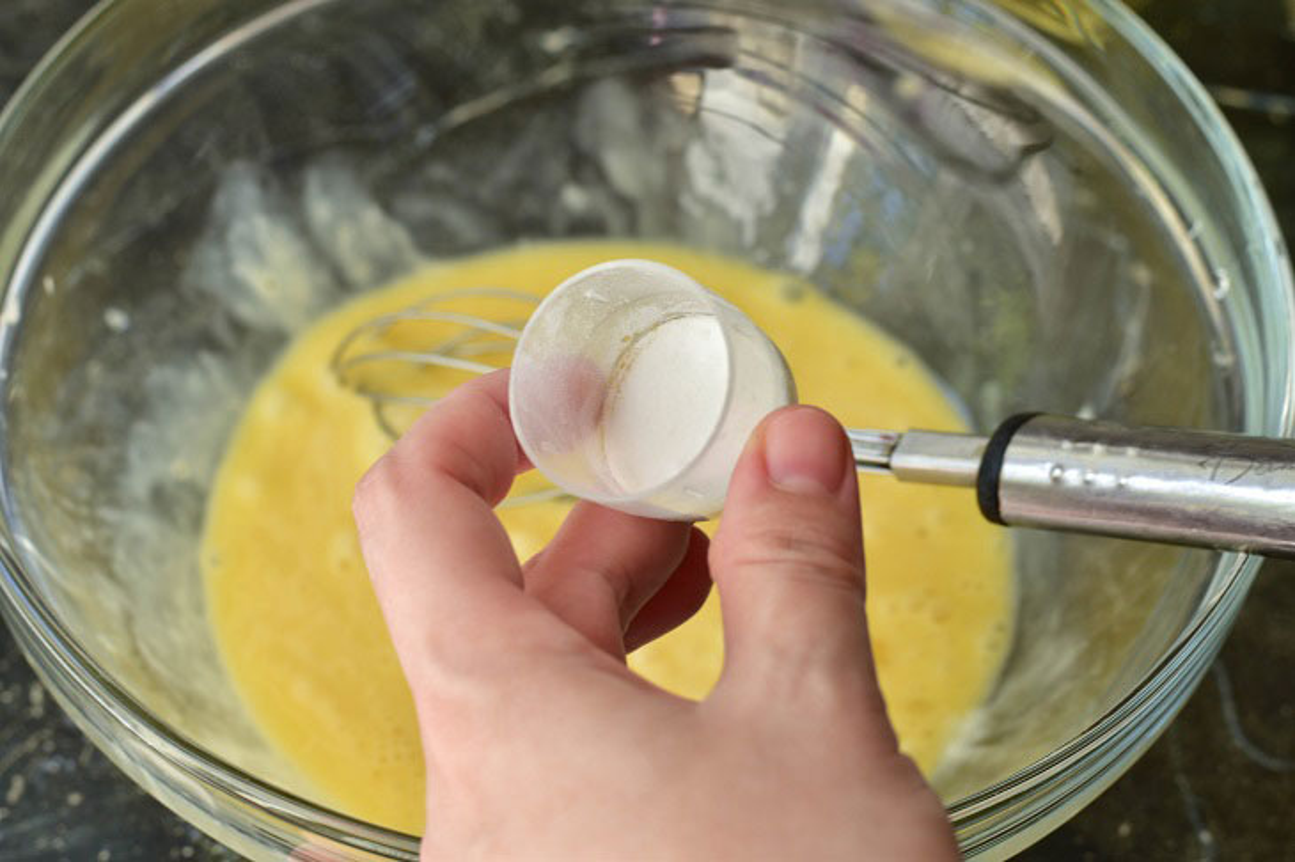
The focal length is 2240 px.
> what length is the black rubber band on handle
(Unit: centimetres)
The estimated length of the black rubber band on handle is 2.1 centimetres.
